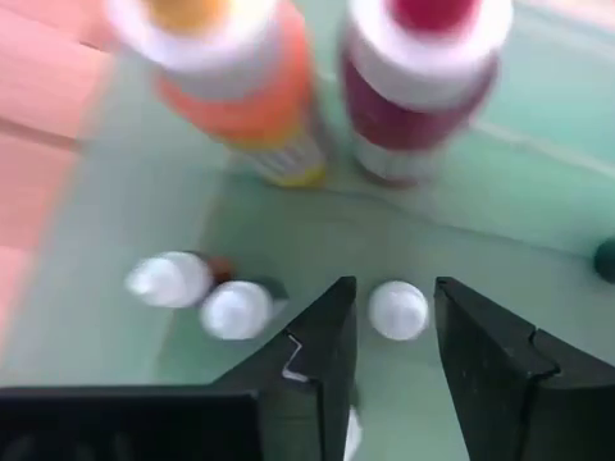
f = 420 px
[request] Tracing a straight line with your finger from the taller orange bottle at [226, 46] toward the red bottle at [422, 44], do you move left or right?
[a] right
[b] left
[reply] a
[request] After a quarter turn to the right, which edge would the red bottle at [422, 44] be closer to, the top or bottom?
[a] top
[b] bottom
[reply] b
